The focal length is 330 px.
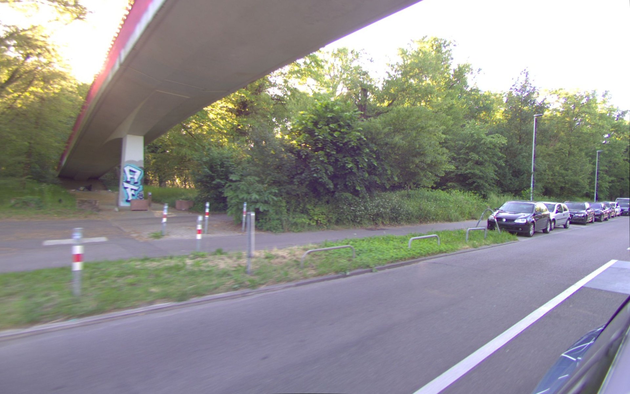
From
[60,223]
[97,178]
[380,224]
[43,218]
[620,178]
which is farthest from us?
[620,178]

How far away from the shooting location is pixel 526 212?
46.8 ft

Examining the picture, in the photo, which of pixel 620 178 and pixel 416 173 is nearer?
pixel 416 173

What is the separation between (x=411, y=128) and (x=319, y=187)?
511 centimetres

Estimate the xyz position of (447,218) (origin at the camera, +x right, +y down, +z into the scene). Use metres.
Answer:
(7.80, 1.36, 18.55)

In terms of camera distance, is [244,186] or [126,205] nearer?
[244,186]

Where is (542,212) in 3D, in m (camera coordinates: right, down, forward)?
(10.08, 0.79, 14.16)

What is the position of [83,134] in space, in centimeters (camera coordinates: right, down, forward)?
(-1416, -354, 2031)

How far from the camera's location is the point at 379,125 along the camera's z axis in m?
12.5

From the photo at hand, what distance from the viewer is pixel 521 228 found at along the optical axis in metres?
13.7

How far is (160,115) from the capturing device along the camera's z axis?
51.3ft

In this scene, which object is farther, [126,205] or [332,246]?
[126,205]

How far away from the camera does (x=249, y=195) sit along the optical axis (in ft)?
36.1

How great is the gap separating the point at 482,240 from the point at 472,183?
17.6m

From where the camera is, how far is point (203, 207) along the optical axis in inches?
650

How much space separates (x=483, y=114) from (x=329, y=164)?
38.4 m

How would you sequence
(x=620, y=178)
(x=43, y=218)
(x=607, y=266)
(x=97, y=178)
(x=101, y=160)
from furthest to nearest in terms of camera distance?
(x=620, y=178) > (x=97, y=178) > (x=101, y=160) > (x=43, y=218) > (x=607, y=266)

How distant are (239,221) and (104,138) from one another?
13759 mm

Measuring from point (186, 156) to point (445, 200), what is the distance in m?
15.9

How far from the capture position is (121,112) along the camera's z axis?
15705mm

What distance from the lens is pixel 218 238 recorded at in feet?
30.6

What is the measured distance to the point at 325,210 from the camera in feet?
40.0

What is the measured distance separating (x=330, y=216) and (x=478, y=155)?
17445 mm
